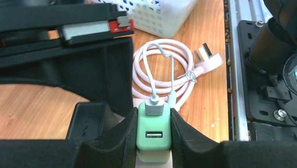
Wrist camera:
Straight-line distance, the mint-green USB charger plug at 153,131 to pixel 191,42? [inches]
8.1 in.
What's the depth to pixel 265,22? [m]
0.313 m.
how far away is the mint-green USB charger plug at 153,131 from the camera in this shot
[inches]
4.7 in.
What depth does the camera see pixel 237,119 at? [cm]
21.0 cm.
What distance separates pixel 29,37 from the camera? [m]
0.100 m.
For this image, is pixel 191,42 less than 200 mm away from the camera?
Nope.
